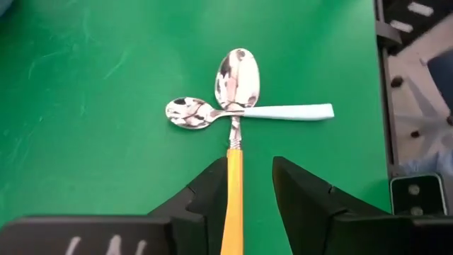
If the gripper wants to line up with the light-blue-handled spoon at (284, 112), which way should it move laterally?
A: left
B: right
B
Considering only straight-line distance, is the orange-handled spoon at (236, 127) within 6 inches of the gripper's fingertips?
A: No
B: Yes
B
